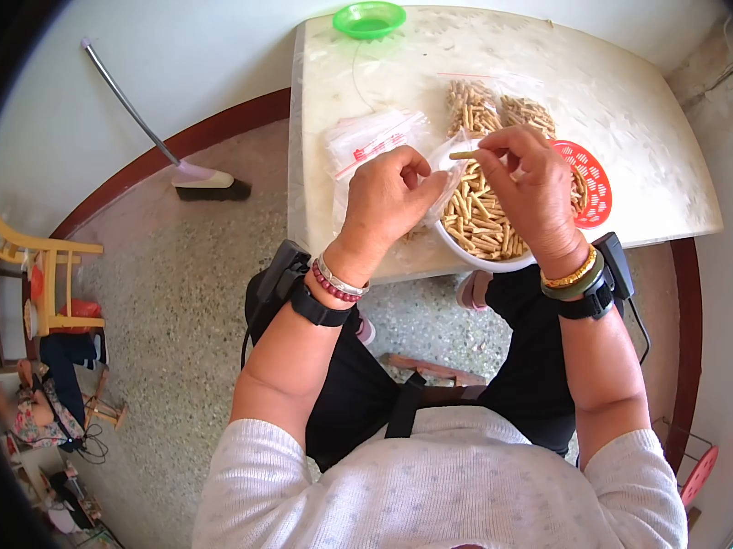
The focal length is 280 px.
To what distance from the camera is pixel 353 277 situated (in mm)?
261

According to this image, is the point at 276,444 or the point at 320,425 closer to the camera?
the point at 276,444

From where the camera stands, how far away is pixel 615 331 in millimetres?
191

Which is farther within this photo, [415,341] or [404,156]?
[415,341]

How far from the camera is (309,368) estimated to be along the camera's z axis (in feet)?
0.945

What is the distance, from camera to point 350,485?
0.614ft

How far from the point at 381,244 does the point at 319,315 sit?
0.294ft

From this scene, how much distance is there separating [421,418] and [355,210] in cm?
27.8

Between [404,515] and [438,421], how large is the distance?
17.8 centimetres

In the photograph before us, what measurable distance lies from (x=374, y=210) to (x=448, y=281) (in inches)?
25.70

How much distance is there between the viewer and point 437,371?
0.786 metres

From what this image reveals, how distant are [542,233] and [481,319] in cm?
68.5

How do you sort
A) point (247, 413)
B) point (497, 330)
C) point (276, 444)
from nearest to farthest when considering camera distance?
point (276, 444), point (247, 413), point (497, 330)

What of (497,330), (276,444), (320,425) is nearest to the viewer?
(276,444)

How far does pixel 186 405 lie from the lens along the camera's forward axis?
34.77 inches

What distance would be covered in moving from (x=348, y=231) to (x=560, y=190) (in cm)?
18.9

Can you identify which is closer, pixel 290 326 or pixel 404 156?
pixel 404 156

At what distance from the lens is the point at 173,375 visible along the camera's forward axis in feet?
3.004

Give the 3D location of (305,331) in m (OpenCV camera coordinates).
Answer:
(-0.061, 0.056, 0.272)

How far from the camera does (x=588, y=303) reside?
7.65 inches

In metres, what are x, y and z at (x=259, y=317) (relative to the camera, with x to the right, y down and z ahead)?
(-0.124, 0.049, 0.307)

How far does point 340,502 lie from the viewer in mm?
165

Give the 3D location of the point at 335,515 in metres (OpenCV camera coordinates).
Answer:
(-0.029, 0.178, 0.152)
